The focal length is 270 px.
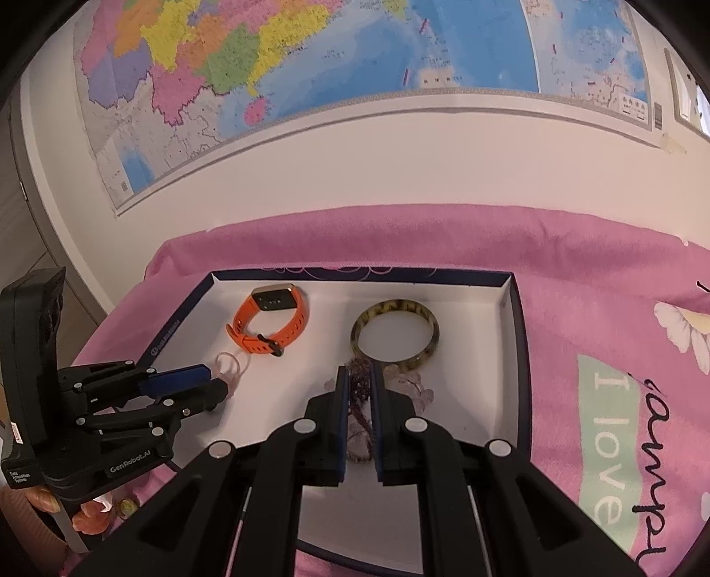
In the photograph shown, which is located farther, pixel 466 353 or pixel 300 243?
pixel 300 243

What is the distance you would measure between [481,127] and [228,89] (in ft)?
0.880

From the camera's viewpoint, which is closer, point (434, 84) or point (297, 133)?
point (434, 84)

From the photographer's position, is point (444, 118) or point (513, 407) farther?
point (444, 118)

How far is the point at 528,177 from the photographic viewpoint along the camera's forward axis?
0.194 metres

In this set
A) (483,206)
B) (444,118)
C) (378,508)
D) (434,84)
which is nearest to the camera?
(378,508)

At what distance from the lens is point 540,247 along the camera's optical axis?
20.9 cm

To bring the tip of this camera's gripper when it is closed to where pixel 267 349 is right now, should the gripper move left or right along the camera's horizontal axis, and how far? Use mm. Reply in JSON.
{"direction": "left", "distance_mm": 69}

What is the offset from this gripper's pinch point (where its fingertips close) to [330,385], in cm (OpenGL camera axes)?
(-1.8, -1.3, -3.7)

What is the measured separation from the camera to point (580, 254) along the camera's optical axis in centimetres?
19.3

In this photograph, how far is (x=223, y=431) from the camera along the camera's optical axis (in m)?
0.162

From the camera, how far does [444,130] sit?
7.66 inches

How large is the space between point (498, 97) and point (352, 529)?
31.8 centimetres

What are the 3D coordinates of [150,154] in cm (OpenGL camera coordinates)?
(-33.4, 24.7, -29.2)

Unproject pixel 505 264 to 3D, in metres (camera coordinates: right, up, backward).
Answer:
(0.144, 0.041, -0.233)

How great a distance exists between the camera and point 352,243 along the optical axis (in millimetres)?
280

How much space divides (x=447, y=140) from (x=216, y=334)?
28.1 cm

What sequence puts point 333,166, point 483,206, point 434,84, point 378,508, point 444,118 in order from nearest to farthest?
point 378,508
point 434,84
point 444,118
point 483,206
point 333,166

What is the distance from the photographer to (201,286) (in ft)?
0.869

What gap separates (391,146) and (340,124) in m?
0.054

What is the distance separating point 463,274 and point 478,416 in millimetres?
98

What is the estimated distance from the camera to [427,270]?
192 mm

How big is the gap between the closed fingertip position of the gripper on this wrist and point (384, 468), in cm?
6.5

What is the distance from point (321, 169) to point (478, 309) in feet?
0.678

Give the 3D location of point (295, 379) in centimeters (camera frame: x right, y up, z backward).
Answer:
(-4.3, -5.1, -18.3)

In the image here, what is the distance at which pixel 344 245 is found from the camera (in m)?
0.284

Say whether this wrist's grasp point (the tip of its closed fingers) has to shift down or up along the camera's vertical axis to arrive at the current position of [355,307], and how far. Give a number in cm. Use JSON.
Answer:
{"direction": "up", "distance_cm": 3.6}
